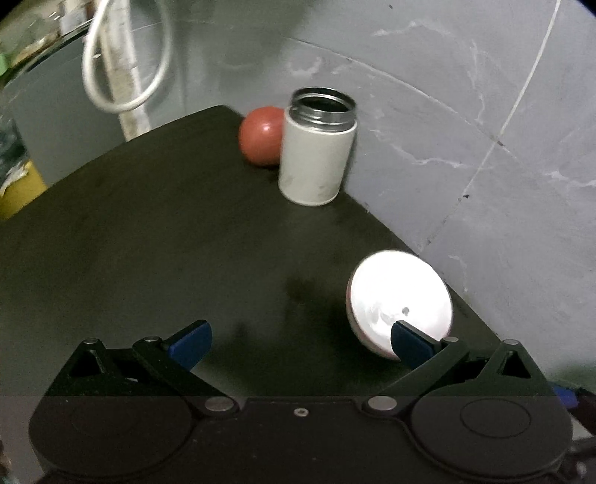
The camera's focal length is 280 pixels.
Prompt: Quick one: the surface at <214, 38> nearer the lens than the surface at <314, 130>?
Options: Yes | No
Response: No

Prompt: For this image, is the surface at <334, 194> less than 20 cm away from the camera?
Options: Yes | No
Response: No

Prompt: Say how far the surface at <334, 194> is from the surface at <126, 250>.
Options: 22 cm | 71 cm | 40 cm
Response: 22 cm

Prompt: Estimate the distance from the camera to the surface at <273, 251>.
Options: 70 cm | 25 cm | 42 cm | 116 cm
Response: 25 cm

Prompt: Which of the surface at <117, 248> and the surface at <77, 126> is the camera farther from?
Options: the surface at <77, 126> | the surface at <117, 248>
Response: the surface at <77, 126>

